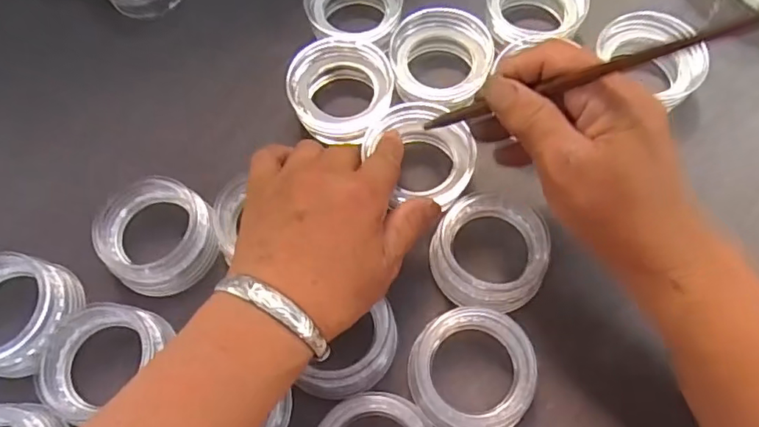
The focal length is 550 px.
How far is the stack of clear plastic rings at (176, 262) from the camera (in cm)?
32.8
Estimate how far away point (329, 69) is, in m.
0.35
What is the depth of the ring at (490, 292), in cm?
32.7
